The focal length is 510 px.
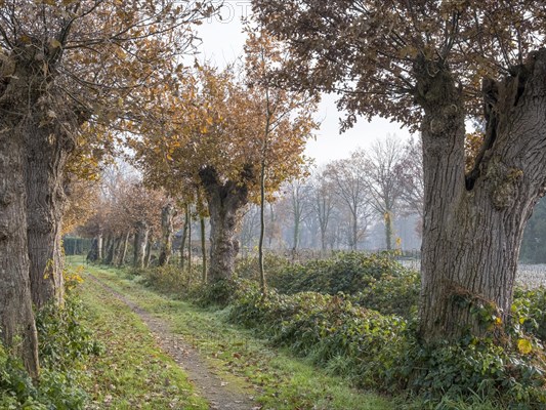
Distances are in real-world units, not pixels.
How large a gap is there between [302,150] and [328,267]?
15.9ft

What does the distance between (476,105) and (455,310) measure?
3.83 m

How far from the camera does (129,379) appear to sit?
24.1 feet

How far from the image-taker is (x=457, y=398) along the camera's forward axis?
5.95 m

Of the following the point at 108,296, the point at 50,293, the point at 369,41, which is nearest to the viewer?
the point at 369,41

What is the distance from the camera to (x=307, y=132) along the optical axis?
651 inches

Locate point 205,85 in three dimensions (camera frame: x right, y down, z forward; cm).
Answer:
(-228, -403, 1711)

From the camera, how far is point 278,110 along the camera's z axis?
15.2m

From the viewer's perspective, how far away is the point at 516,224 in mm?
6887

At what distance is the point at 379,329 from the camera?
28.0 ft

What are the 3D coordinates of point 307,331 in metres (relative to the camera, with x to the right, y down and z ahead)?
(0.68, 2.48, 9.93)

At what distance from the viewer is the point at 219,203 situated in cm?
1838

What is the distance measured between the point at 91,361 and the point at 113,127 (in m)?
3.68

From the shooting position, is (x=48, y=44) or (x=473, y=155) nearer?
(x=48, y=44)

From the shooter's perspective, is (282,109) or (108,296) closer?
(282,109)

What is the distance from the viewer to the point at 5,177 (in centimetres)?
553

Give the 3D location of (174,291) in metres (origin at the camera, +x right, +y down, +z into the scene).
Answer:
(-4.04, 3.56, 20.86)

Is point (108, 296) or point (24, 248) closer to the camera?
point (24, 248)

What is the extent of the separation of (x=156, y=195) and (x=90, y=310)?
21372 mm

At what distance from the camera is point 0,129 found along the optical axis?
559 centimetres

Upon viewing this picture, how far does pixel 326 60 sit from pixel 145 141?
127 inches

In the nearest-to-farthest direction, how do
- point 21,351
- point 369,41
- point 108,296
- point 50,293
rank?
1. point 21,351
2. point 369,41
3. point 50,293
4. point 108,296

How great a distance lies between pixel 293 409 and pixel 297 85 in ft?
16.7
